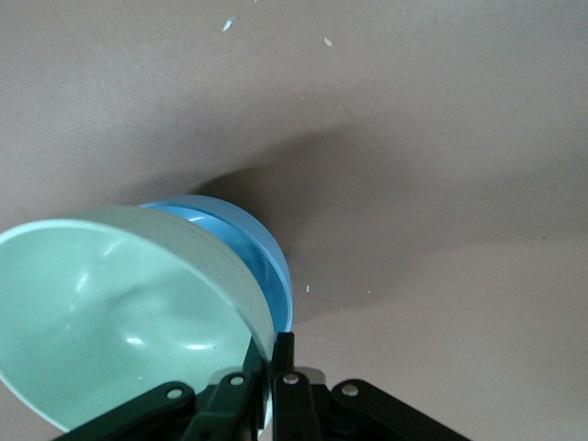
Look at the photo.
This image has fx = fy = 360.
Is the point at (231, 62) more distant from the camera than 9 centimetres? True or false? True.
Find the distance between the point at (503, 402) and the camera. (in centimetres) 29.0
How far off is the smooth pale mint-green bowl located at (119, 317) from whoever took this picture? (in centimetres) 19.5
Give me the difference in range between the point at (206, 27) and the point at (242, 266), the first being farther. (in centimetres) 5.4
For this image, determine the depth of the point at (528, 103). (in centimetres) 19.3
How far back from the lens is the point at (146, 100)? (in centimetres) 23.0
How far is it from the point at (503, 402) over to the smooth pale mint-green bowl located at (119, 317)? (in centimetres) 30.0
